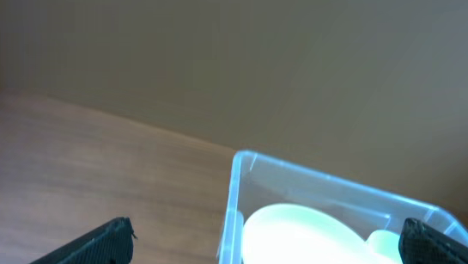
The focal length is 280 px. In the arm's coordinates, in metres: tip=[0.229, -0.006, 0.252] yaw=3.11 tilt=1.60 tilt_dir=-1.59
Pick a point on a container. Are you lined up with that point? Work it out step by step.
Container: at (271, 181)
Where the gripper would land if lowered straight down: below the picture
Gap right in the picture ≈ 0.065 m
Gap up in the picture ≈ 0.289 m
Picture right, in the arm's axes = (cos(yaw), sin(yaw)) = (cos(3.11), sin(3.11)) = (-1.000, 0.032)
Picture up, in the arm's axes = (-sin(yaw), cos(yaw)) = (-0.032, -1.000)
Move = gap right × picture right + gap up × picture up = 0.065 × (-1.000, 0.032) + 0.289 × (-0.032, -1.000) = (-0.074, -0.287) m
Target = tip + move = (0.229, -0.006) + (-0.074, -0.287) = (0.155, -0.293) m
Length of the move = √((-0.074)² + (-0.287)²) = 0.296 m
Lined up (within 0.02 m)? 0.296 ≥ 0.02, so no
